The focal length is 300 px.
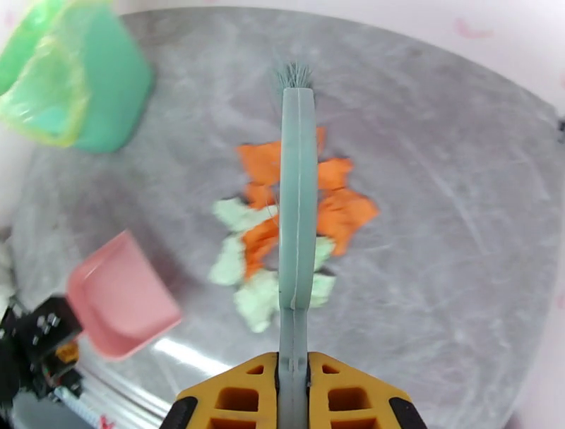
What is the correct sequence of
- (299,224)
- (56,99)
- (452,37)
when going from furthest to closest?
(452,37)
(56,99)
(299,224)

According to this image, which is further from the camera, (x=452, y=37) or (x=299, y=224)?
(x=452, y=37)

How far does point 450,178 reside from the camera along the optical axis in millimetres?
376

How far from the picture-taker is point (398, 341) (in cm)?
35.0

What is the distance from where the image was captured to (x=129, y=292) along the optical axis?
1.086 feet

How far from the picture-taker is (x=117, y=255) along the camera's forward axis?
341 mm

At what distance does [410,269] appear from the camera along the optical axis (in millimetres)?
364

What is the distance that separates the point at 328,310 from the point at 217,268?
157 mm

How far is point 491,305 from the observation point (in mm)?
341

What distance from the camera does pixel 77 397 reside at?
372mm

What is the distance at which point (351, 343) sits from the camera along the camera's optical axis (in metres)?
0.36

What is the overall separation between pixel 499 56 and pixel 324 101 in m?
0.34

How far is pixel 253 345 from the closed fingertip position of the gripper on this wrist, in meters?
0.31

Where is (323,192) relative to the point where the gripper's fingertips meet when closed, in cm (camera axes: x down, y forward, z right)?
(-7.8, 29.8, 4.1)

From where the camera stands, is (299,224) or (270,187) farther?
(270,187)

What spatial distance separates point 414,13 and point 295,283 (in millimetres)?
489

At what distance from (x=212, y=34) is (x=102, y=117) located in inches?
9.99

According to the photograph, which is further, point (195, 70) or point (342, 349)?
point (195, 70)

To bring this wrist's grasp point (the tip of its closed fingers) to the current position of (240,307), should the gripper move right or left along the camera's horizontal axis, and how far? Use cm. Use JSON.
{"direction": "left", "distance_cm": 6.7}

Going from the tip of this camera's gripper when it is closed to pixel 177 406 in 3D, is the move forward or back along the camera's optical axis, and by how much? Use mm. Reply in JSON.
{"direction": "back", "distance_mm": 32}

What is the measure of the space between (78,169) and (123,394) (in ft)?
1.35

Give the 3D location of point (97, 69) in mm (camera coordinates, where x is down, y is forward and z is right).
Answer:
(-186, 280, -246)

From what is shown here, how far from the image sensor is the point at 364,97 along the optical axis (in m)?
0.41

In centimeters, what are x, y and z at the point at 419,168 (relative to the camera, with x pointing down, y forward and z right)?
(-6.5, 38.2, 18.0)

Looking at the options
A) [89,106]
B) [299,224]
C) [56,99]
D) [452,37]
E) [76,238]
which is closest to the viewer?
[299,224]

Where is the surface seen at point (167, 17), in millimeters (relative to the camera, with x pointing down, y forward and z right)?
(-423, 481, -262)

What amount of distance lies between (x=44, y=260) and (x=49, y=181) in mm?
162
